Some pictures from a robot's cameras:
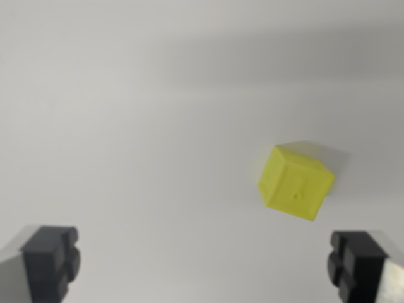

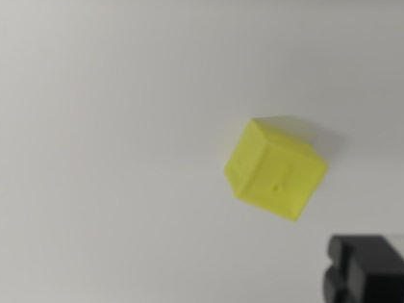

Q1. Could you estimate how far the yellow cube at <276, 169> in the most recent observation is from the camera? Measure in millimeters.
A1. Maybe 379 millimeters.

